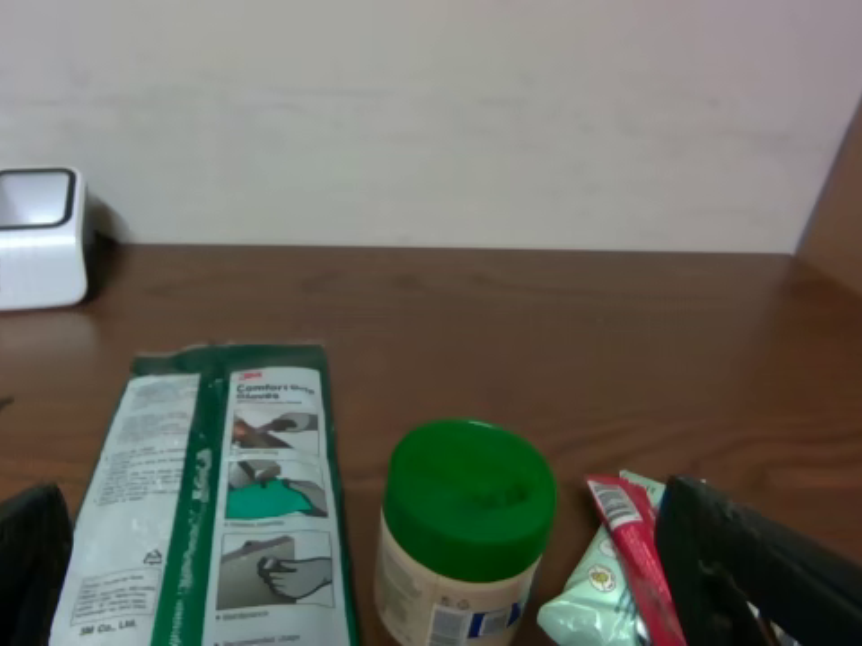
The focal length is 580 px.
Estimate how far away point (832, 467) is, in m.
0.36
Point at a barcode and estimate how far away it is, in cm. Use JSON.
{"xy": [620, 512], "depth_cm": 27.3}
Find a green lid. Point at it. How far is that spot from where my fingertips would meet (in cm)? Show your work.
Where the fingertips would meet: at (352, 534), depth ≈ 9.5 cm
Green lid: at (469, 503), depth ≈ 21.6 cm
Ahead = object depth − fingertip depth = 21.6 − 9.5 = 12.1 cm
Right of the fingertips ≈ 4.3 cm
Down from the fingertips ≈ 3.3 cm
Distance = √(ahead² + right² + down²) = √(12.1² + 4.3² + 3.3²) = 13.3 cm
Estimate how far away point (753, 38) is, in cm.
54.5
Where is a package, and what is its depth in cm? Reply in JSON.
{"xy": [209, 566], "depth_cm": 25.9}
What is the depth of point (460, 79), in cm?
55.1
